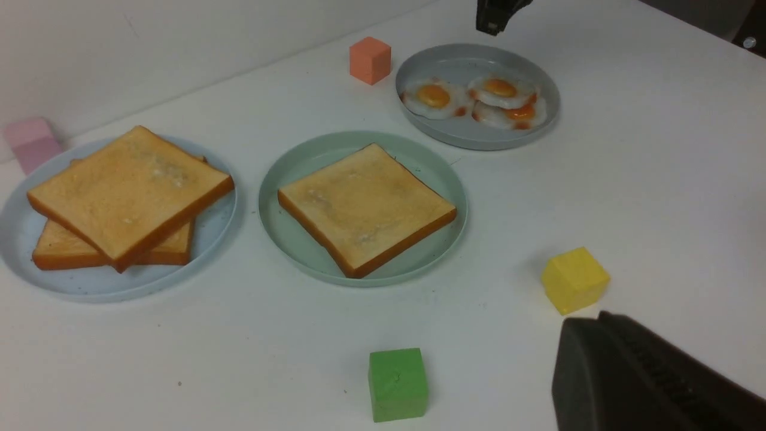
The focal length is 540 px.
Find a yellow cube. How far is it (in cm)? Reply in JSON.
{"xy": [575, 277], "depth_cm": 41.3}
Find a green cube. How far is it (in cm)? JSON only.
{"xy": [397, 370], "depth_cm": 34.8}
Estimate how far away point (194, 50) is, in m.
0.565
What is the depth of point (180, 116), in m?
0.566
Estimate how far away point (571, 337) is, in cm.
10.7
